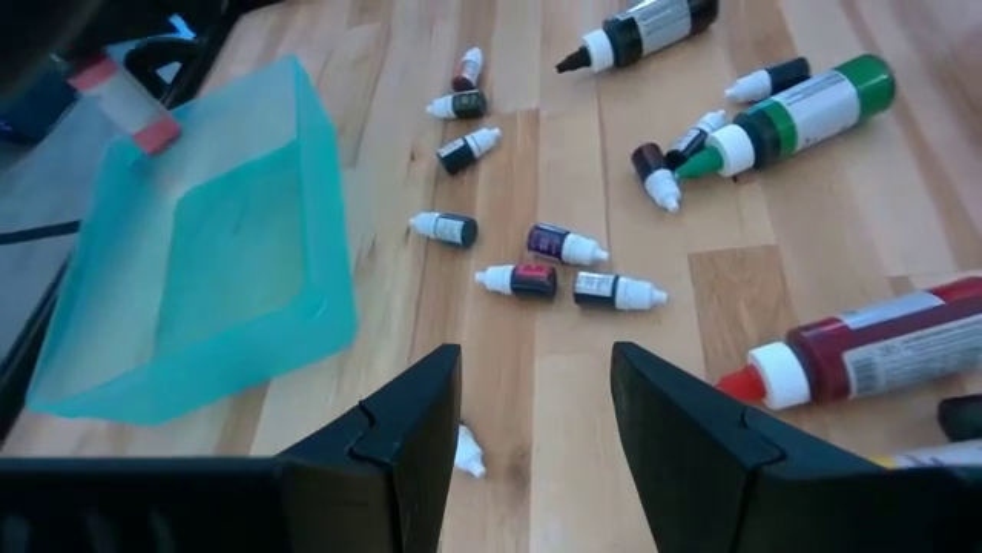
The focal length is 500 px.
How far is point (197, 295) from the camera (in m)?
0.384
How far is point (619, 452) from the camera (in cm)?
23.9
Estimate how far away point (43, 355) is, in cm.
30.0
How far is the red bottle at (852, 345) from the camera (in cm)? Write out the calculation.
Physical span ~ 3.4 cm
Opposite edges: (844, 314), (866, 394)
Span in pixels = sqrt((866 - 844)**2 + (394 - 314)**2) = 83 px
Depth = focal length * physical span / span in pixels = 500 * 3.4 / 83 = 20.5 cm
